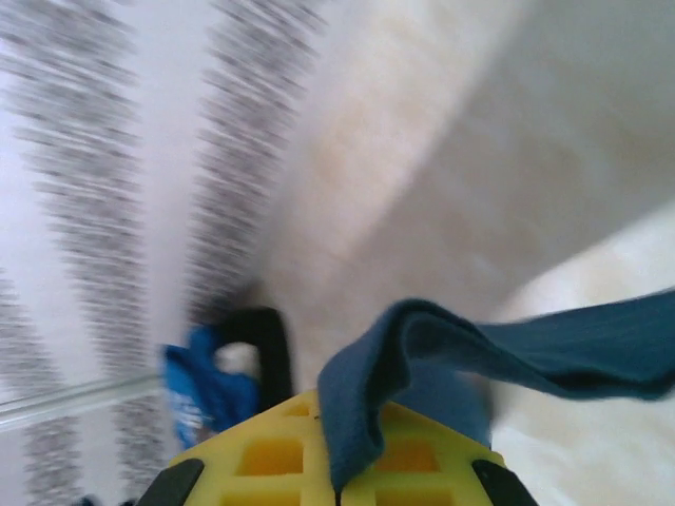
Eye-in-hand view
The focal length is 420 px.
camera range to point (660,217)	16.1 cm
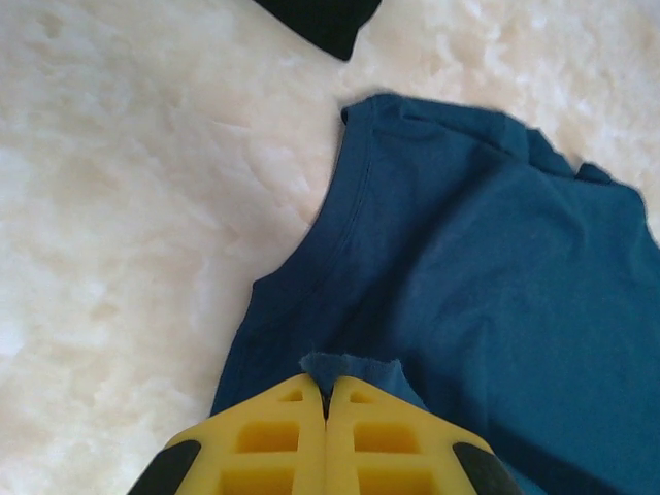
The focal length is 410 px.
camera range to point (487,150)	28.6 cm
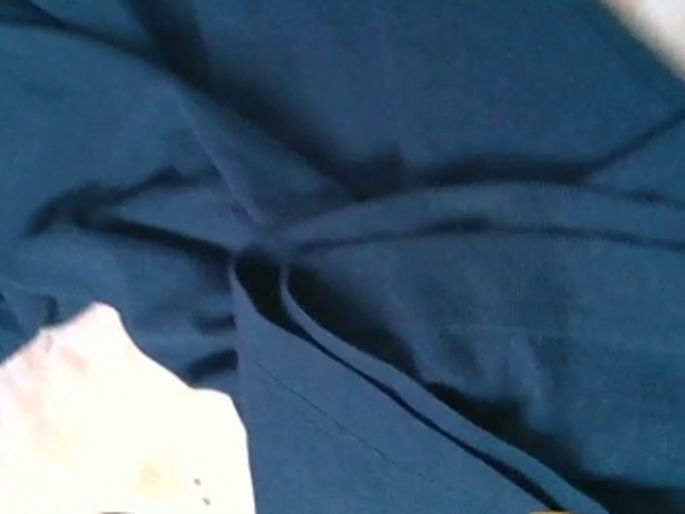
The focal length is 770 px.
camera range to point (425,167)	21.9 cm
